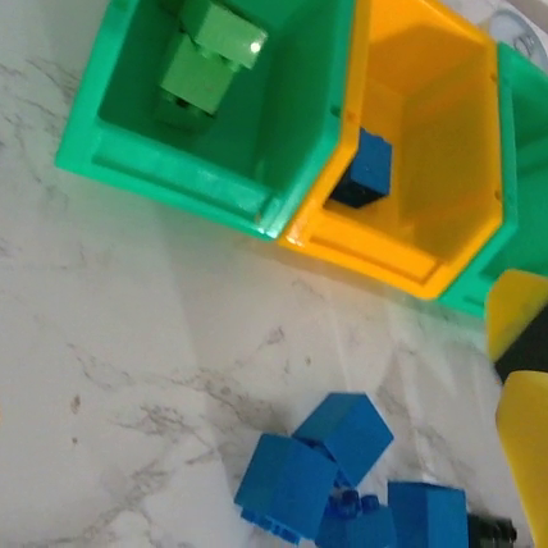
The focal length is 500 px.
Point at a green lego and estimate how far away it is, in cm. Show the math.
Location: (219, 30)
Opposite edges: (207, 49), (232, 10)
Span in the image = sqrt((232 - 207)**2 + (49 - 10)**2) = 46 px
Physical span ~ 2.1 cm
Distance from the camera = focal length * physical span / span in the image = 500 * 2.1 / 46 = 22.8 cm
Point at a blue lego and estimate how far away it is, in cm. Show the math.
Location: (347, 429)
Opposite edges: (319, 404), (373, 464)
Span in the image = sqrt((373 - 319)**2 + (464 - 404)**2) = 81 px
Physical span ~ 4.2 cm
Distance from the camera = focal length * physical span / span in the image = 500 * 4.2 / 81 = 25.9 cm
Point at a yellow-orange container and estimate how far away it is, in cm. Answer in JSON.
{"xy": [420, 90], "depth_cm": 38.3}
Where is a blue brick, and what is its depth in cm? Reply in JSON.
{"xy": [429, 510], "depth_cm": 27.8}
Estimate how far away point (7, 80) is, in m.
0.257
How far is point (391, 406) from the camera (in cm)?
32.2
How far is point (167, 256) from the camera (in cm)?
27.5
